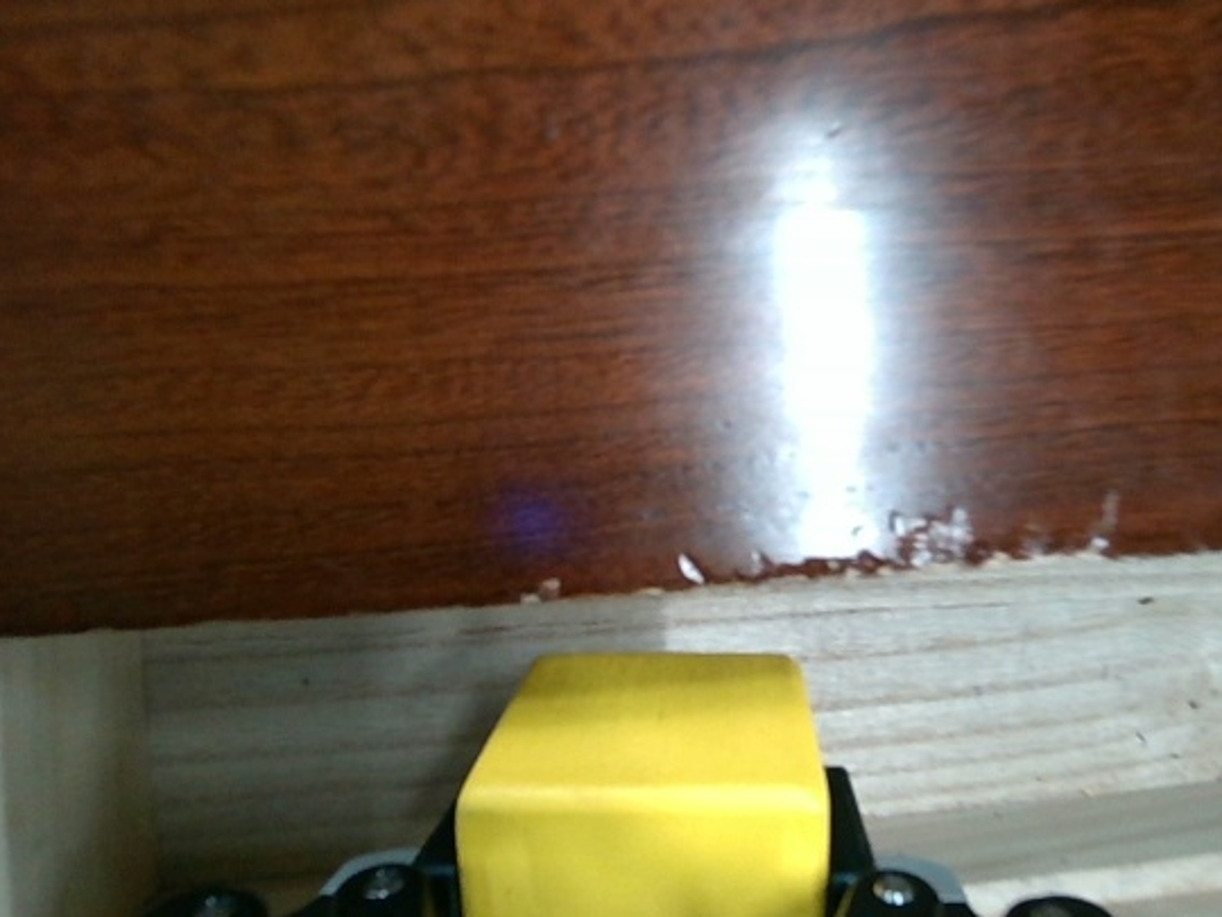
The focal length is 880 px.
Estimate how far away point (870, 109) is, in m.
0.135
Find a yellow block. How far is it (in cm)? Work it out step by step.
Pixel: (646, 809)
Endpoints: (458, 844), (827, 844)
Size in pixels = 827 − 458 = 369 px
Physical size ≈ 5.0 cm
Distance from the camera = focal length × physical size / size in pixels = 880 × 5.0 / 369 = 11.9 cm
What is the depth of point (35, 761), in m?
0.163
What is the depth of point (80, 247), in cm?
12.0
